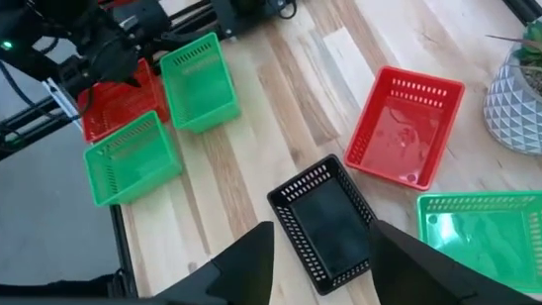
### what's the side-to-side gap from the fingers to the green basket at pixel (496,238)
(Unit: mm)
257 mm to the right.

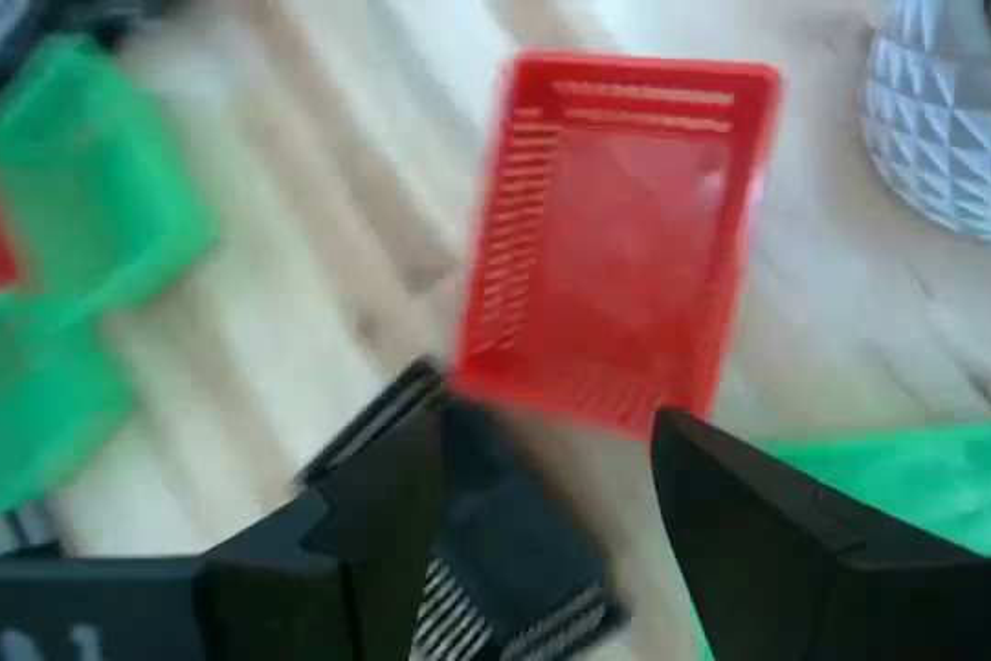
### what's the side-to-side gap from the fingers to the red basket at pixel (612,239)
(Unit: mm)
51 mm to the right.

